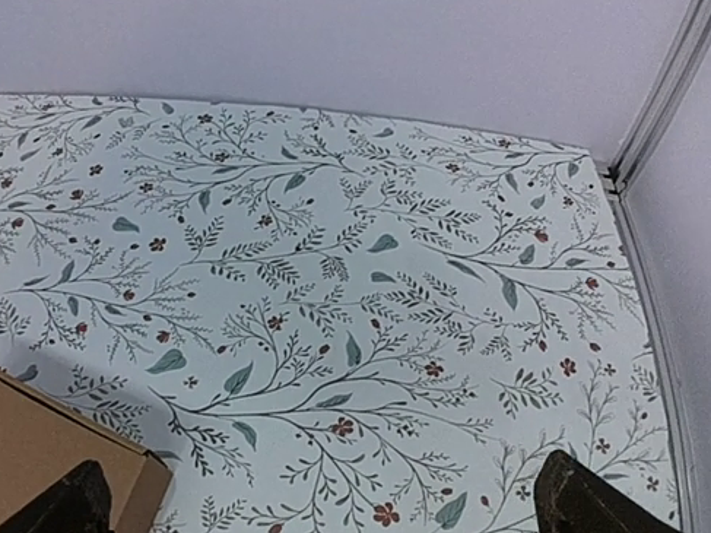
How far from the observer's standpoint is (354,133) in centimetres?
57.0

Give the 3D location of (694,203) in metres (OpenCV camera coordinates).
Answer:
(0.383, -0.063, 0.470)

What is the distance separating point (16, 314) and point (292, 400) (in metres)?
0.27

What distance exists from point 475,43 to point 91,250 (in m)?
0.46

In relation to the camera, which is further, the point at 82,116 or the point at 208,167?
the point at 82,116

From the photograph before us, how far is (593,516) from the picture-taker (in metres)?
0.07

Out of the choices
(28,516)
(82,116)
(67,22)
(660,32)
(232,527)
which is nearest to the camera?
(28,516)

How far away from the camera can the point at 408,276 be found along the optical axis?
45.8 cm

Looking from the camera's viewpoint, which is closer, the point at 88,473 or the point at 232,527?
the point at 88,473

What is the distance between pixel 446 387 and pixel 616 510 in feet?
1.09

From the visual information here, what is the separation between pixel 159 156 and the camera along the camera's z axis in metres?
0.52

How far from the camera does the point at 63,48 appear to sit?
20.53 inches

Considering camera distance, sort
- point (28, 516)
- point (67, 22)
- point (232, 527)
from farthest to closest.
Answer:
1. point (67, 22)
2. point (232, 527)
3. point (28, 516)

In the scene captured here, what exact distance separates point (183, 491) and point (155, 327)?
0.14 metres

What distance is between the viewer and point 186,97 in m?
0.59

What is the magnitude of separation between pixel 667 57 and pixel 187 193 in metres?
0.58

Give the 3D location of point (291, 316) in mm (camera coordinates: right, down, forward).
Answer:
(-55, 43, 422)

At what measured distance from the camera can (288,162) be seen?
53.1 cm

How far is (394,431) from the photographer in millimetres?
372

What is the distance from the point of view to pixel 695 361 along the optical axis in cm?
43.2

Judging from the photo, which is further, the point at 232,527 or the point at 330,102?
the point at 330,102

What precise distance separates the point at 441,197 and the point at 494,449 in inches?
10.47

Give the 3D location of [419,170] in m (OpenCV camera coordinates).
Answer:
(0.072, -0.106, 0.545)
